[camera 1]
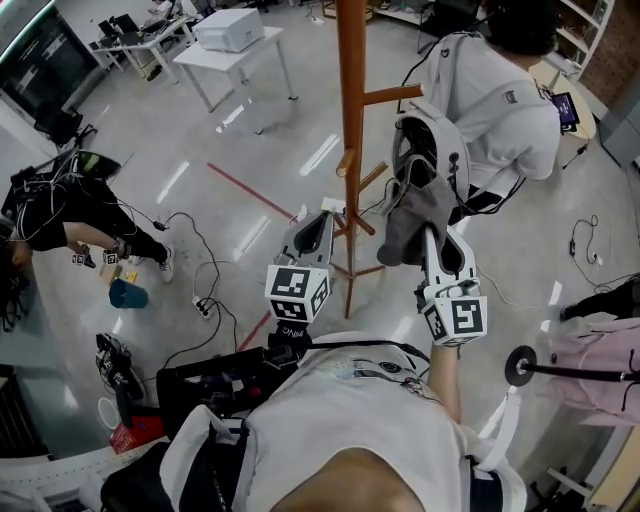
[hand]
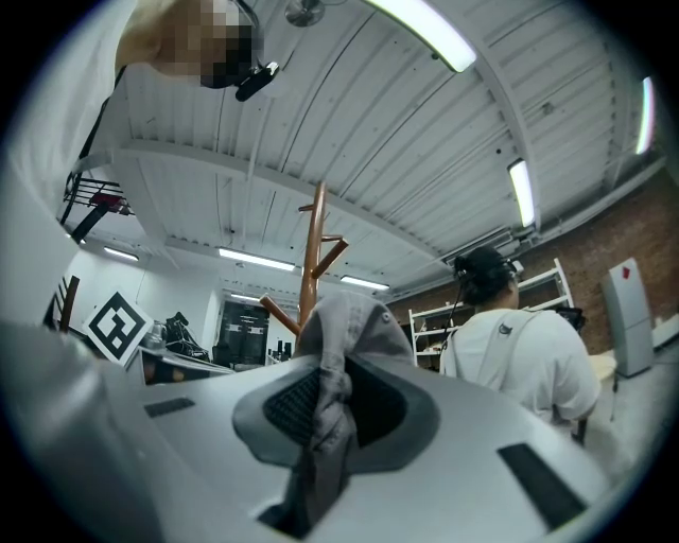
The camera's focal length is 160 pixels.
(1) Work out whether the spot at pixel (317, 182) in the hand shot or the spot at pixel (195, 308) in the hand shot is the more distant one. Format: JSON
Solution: {"estimate": "spot at pixel (195, 308) in the hand shot"}
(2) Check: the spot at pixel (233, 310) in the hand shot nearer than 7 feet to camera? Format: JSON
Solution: {"estimate": false}
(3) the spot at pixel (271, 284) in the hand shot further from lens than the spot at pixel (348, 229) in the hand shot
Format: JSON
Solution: {"estimate": true}
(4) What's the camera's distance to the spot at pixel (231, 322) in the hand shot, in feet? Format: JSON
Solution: {"estimate_ft": 11.8}
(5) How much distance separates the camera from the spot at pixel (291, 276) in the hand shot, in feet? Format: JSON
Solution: {"estimate_ft": 12.0}
